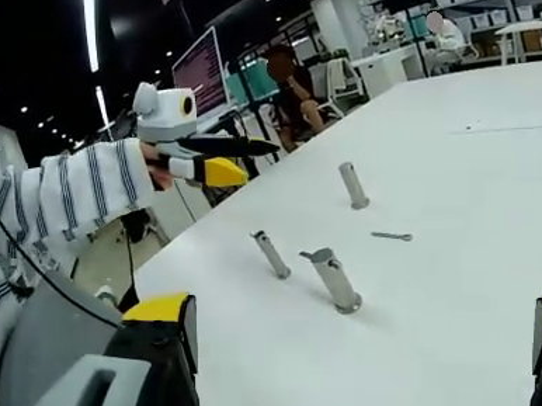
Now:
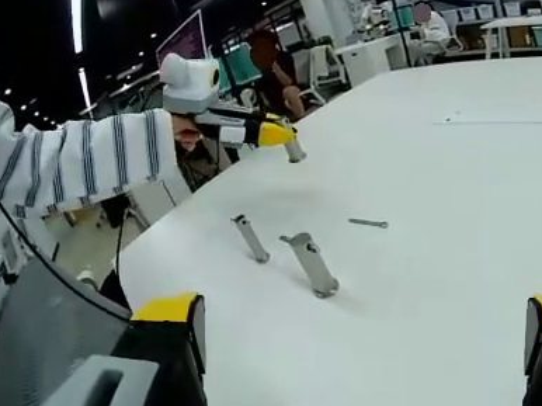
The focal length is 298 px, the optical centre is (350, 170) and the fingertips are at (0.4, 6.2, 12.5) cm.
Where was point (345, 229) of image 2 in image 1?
[368, 243]
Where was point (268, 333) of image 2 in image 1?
[288, 351]
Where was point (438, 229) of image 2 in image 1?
[463, 239]
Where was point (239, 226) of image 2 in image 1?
[259, 242]
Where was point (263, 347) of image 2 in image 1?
[282, 366]
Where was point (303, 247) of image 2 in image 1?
[325, 264]
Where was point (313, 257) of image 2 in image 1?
[335, 273]
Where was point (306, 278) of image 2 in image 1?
[328, 294]
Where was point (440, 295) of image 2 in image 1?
[466, 308]
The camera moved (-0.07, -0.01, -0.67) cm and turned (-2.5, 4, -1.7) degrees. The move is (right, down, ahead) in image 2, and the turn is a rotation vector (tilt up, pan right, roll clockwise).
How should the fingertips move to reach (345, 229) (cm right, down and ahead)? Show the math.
In image 1: (368, 243)
Lens distortion: small
Corrected for the turn = (368, 243) rotated by (2.5, -4, 1.7) degrees = (345, 229)
Parallax in x = 345 − 345 = 0 px, too small to triangulate
Depth by eye ≈ 34.5 cm
Right of the camera = (x − centre x) × depth / focal length = (345 − 350) × 34.5 / 298 = -0.6 cm
Down from the camera = (y − centre y) × depth / focal length = (229 − 170) × 34.5 / 298 = 6.8 cm
From the fingertips = (right, down, depth) − fingertips = (-0.6, 6.8, 34.5) − (0.4, 6.2, 12.5) = (-1.0, 0.6, 22.0) cm
Would the fingertips close on that exact spot? no
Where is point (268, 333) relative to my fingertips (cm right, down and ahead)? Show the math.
In image 1: (288, 351)
Lens distortion: too large to triangulate
Depth by eye ≈ 23.4 cm
Right of the camera ≈ -7.4 cm
Down from the camera ≈ 14.8 cm
From the fingertips = (right, down, depth) − fingertips = (-7.4, 14.8, 23.4) − (0.4, 6.2, 12.5) = (-7.8, 8.6, 10.9) cm
Would the fingertips close on that exact spot? no
